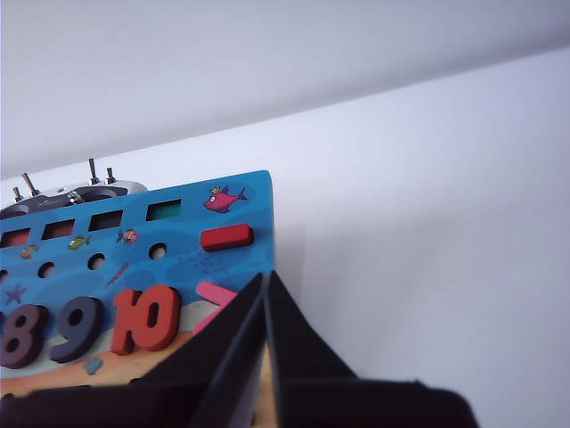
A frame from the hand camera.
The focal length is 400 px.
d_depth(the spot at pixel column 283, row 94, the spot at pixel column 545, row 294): 13 inches.
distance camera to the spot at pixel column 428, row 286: 11 inches.
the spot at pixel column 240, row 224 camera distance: 10 inches.
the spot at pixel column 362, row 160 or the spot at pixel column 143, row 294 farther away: The spot at pixel column 362, row 160.
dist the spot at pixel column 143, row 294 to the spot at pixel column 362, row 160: 10 inches.
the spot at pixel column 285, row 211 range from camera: 15 inches.
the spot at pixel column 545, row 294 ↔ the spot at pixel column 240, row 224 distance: 8 inches.
